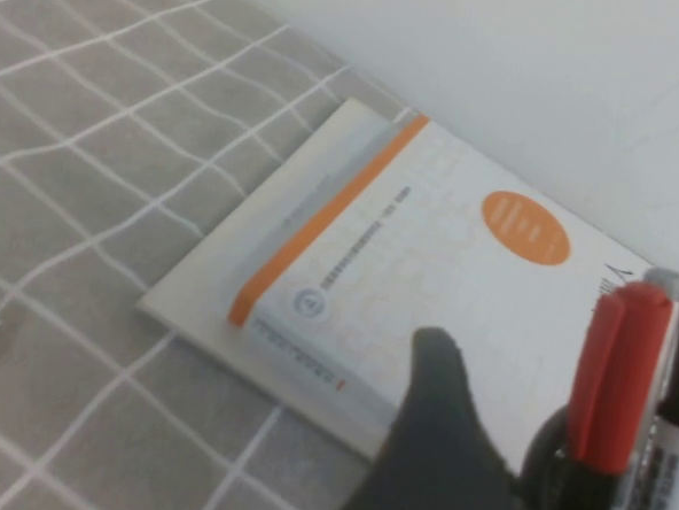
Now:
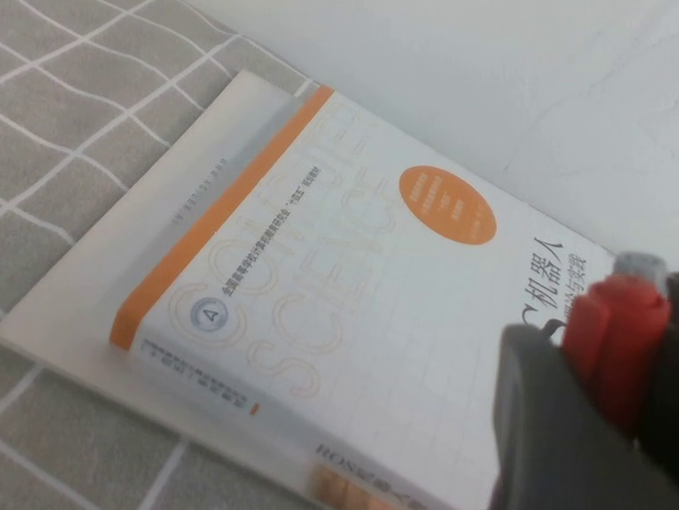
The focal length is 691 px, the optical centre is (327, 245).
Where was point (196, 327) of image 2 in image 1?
[298, 313]
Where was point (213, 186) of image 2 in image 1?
[318, 198]
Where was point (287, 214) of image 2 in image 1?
[379, 225]
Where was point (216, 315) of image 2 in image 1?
[314, 304]
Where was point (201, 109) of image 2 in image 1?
[311, 131]
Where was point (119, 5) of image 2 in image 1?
[249, 36]
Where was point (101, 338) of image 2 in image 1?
[221, 315]
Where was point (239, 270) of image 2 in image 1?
[335, 269]
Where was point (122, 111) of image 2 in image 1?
[246, 130]
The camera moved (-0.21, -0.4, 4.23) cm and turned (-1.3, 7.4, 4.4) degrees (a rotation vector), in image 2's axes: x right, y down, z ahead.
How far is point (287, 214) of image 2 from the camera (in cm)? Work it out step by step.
Same point in image 1: (379, 225)
Lens distortion: small
With the camera's turn undone = (379, 225) rotated by (1.3, -7.4, -4.4) degrees = (287, 209)
Parallax in y = 209 - 214 = -5 px, too small to triangulate
Depth ≈ 27.3 cm
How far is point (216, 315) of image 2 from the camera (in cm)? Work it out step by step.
Same point in image 1: (314, 304)
Lens distortion: small
With the camera's turn undone = (314, 304) rotated by (1.3, -7.4, -4.4) degrees = (228, 293)
Parallax in y = 293 - 315 = -22 px
Pixels from centre = 293 - 245 = 48 px
Depth = (focal length × move down - pixels from centre × move ahead) / parallax = (691 × (-0.4) - 48 × 4.23) / (-22) = (-276.4 - 203.04) / (-22) = -479.44 / (-22) = 21.8 cm
